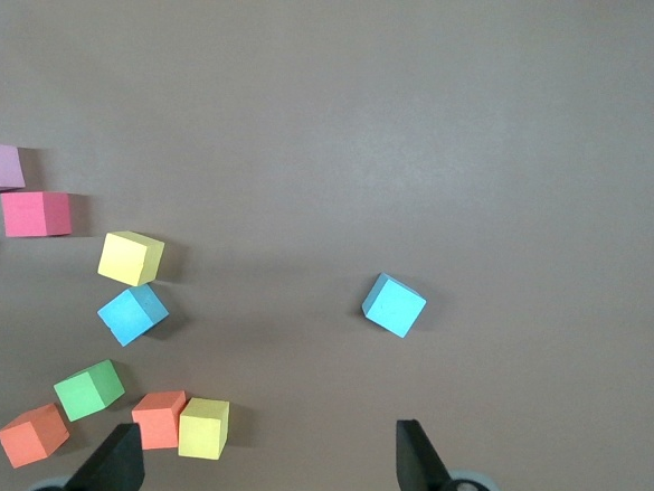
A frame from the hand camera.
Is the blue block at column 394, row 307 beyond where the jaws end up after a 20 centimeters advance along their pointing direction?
Yes
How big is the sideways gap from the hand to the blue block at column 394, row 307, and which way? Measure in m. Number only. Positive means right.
+0.139
